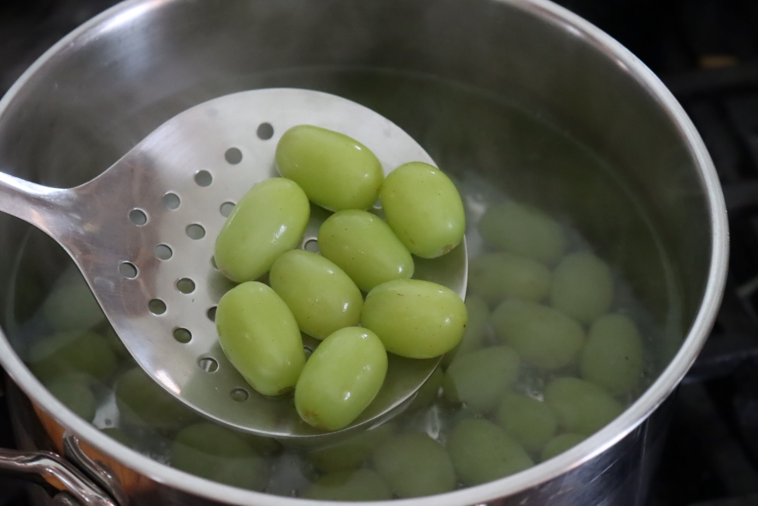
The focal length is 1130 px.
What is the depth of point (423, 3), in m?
0.299
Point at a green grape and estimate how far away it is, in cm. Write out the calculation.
Position in the image: (260, 337)
Edge pixels: (237, 286), (285, 392)
Apparent size = √((285 − 237)² + (392 − 286)²) = 116 px
Actual size ≈ 2.5 cm
Depth = focal length × actual size / apparent size = 1130 × 2.5 / 116 = 24.4 cm
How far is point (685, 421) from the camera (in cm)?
29.6
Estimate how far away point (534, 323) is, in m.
0.275
